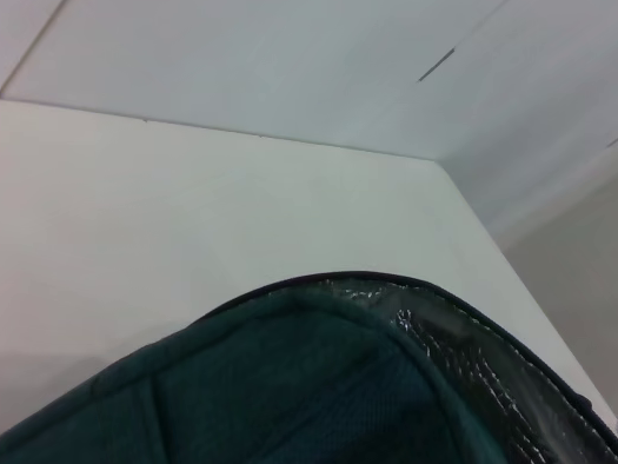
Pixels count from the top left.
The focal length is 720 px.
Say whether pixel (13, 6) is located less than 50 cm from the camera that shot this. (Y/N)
Y
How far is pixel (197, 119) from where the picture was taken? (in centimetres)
54.2 cm
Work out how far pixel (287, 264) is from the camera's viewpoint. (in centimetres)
54.1 cm
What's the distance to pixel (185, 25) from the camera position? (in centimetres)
43.9 cm
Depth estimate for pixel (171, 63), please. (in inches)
18.3 in
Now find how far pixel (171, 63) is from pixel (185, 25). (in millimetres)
35 mm
